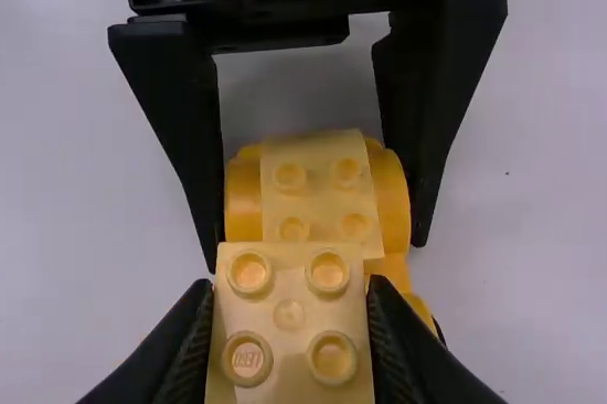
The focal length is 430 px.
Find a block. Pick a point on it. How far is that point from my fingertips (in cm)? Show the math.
Where the fingertips would meet: pixel (292, 303), depth ≈ 9.5 cm
Block: pixel (289, 323), depth ≈ 8.8 cm
Ahead = object depth - fingertip depth = 8.8 - 9.5 = -0.7 cm
Right of the fingertips ≈ -0.1 cm
Down from the fingertips ≈ 0.2 cm
Straight-line distance = sqrt(ahead^2 + right^2 + down^2) = sqrt((-0.7)^2 + (-0.1)^2 + 0.2^2) = 0.7 cm
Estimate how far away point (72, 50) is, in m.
0.20
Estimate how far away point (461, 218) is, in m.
0.16
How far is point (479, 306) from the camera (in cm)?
14.1
